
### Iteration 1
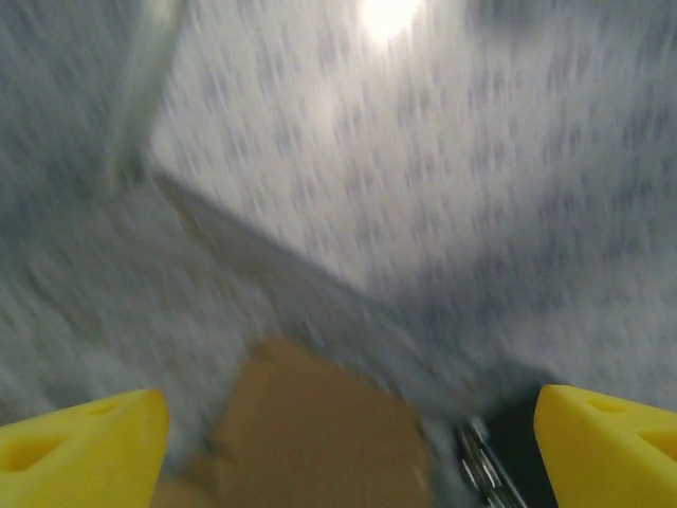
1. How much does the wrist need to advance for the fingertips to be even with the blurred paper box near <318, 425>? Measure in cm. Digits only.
27.7
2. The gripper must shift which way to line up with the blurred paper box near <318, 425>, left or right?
left

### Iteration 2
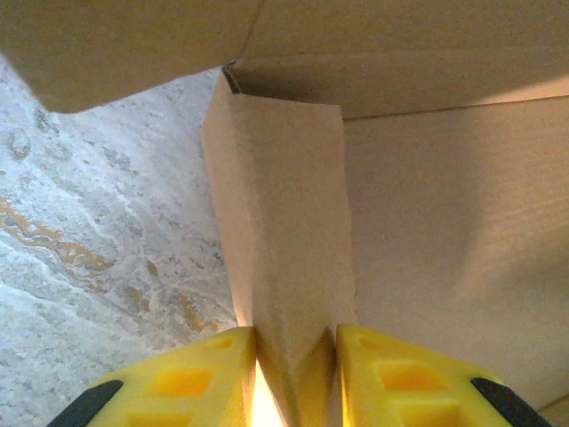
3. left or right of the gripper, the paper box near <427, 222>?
right

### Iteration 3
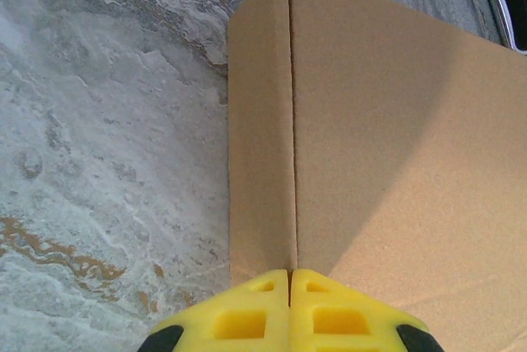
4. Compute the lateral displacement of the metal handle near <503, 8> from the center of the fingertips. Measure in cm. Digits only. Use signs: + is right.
19.3
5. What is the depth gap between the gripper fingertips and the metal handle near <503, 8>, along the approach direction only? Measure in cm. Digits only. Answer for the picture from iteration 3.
26.4
